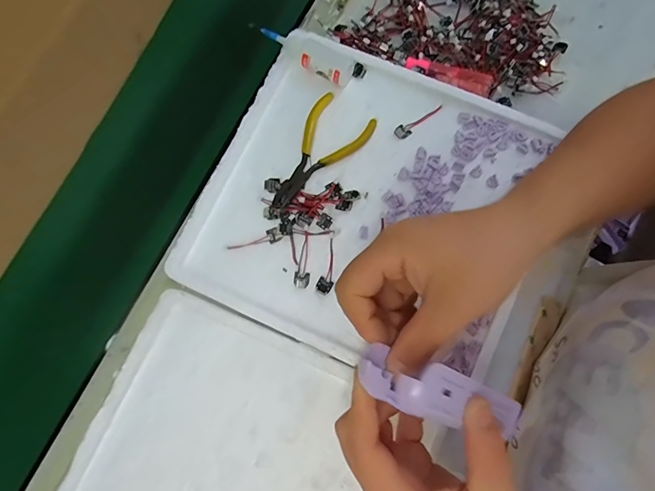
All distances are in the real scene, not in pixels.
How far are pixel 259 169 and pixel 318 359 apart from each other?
0.557 ft

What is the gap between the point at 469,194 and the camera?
335 mm

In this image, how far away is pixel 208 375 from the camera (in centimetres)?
33.4

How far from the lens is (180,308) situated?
0.341m

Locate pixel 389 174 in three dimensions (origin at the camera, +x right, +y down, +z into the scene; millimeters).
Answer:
(55, -62, 345)

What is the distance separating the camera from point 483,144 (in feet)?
1.111

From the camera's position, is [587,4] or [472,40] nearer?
[472,40]

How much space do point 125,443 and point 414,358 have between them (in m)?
0.254

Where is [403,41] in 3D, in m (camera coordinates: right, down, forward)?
(0.073, -0.192, 0.375)

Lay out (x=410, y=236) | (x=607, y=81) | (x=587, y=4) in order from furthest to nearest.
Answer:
(x=607, y=81) > (x=587, y=4) > (x=410, y=236)

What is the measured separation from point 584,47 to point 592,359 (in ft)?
1.654

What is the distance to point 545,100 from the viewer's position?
357 millimetres

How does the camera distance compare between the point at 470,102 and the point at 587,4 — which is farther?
the point at 587,4

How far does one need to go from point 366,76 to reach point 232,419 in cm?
31.6

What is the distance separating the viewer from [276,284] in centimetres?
34.1

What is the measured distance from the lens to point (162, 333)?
340 mm

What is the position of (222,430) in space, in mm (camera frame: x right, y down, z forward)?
(-83, 148, 328)

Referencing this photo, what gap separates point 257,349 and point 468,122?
0.263m

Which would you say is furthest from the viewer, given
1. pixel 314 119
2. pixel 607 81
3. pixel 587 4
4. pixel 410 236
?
pixel 607 81

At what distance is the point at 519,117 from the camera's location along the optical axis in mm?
333

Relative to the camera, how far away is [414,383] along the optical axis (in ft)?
0.588

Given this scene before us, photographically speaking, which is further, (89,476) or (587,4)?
(587,4)

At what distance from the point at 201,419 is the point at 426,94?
1.094 ft
